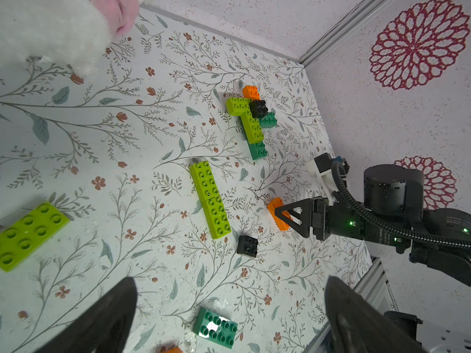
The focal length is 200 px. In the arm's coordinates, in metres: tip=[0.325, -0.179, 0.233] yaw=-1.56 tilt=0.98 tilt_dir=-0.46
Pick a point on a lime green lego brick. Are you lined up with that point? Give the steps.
Lime green lego brick: pixel (22, 238)
Where the gripper would land if it went straight down: (139, 266)
Error right in the picture ≈ -0.123 m
Error up in the picture ≈ 0.029 m
Picture right, in the arm's axes = (cos(yaw), sin(yaw)) = (cos(-1.56), sin(-1.56)) = (0.011, -1.000)
Picture up, in the arm's axes = (-sin(yaw), cos(yaw)) = (1.000, 0.011)
Move = error right × picture right + error up × picture up = -0.123 × (0.011, -1.000) + 0.029 × (1.000, 0.011) = (0.028, 0.123) m
Goal = tip + move = (0.325, -0.179) + (0.028, 0.123) = (0.353, -0.056) m
Distance to move = √(0.028² + 0.123²) = 0.126 m
Lined up (within 0.02 m)? 0.126 ≥ 0.02, so no
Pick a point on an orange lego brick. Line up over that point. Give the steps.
Orange lego brick: pixel (275, 202)
Where the gripper would land if it went straight down: (139, 266)
Error right in the picture ≈ 0.272 m
Error up in the picture ≈ 0.119 m
Picture right, in the arm's axes = (cos(yaw), sin(yaw)) = (cos(-1.56), sin(-1.56)) = (0.011, -1.000)
Picture up, in the arm's axes = (-sin(yaw), cos(yaw)) = (1.000, 0.011)
Move = error right × picture right + error up × picture up = 0.272 × (0.011, -1.000) + 0.119 × (1.000, 0.011) = (0.122, -0.271) m
Goal = tip + move = (0.325, -0.179) + (0.122, -0.271) = (0.447, -0.450) m
Distance to move = √(0.122² + (-0.271)²) = 0.297 m
Lined up before moving (within 0.02 m)? 0.297 ≥ 0.02, so no
